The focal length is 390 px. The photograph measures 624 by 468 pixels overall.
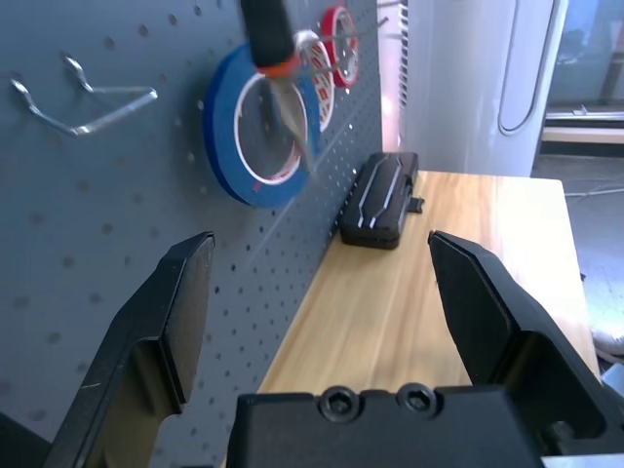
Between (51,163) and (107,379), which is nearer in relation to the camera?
(107,379)

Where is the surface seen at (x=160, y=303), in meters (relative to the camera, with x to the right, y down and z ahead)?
(-0.034, 0.015, 0.087)

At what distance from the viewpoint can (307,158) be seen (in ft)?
1.205

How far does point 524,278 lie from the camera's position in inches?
18.94

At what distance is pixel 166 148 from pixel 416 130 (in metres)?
1.245

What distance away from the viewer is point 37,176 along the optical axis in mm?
163

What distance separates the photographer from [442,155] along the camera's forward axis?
133.0 cm

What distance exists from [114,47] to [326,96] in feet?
0.916

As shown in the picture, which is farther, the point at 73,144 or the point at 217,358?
the point at 217,358

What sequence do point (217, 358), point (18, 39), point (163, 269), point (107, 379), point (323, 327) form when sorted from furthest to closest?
point (323, 327) → point (217, 358) → point (18, 39) → point (163, 269) → point (107, 379)

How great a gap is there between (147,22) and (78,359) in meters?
0.180

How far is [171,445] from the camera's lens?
10.13 inches

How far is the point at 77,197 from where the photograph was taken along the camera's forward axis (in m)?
0.181

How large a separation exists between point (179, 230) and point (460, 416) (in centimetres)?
22.1

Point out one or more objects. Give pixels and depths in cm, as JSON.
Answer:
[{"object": "small black case", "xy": [379, 200], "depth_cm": 59.2}]

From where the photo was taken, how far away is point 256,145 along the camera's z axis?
0.327 metres

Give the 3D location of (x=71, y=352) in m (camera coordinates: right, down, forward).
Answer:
(-0.115, 0.056, 0.185)

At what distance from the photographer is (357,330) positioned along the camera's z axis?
0.439 meters
